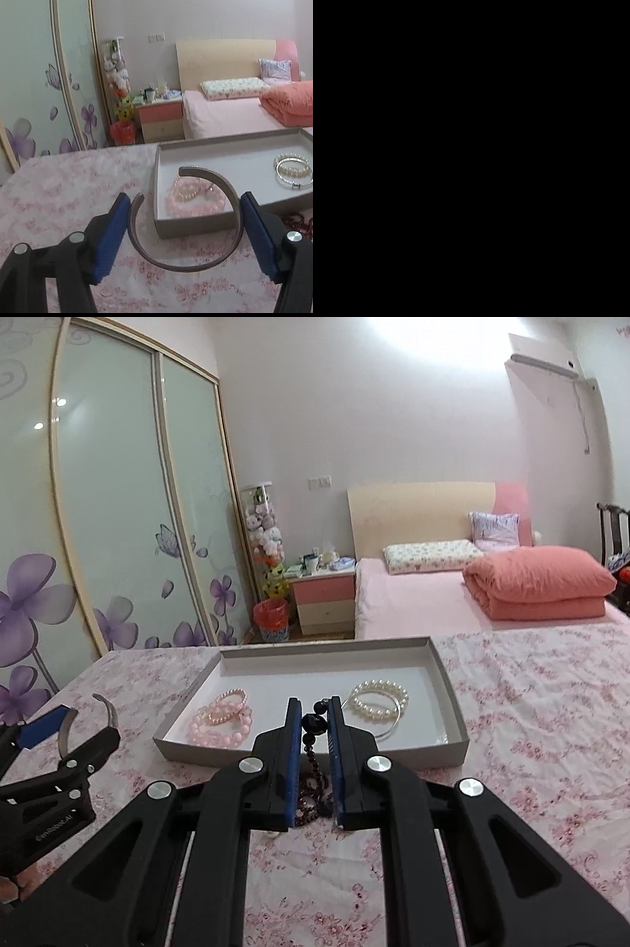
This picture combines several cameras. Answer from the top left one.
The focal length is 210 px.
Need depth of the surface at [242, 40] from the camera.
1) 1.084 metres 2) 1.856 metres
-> 2) 1.856 metres
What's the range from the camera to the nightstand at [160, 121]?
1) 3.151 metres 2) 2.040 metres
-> 2) 2.040 metres
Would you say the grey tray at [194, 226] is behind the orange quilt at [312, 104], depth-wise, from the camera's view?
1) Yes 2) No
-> 2) No
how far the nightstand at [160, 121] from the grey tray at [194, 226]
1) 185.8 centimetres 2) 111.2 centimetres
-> 1) 185.8 centimetres
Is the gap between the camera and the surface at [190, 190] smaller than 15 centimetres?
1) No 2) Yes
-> 1) No
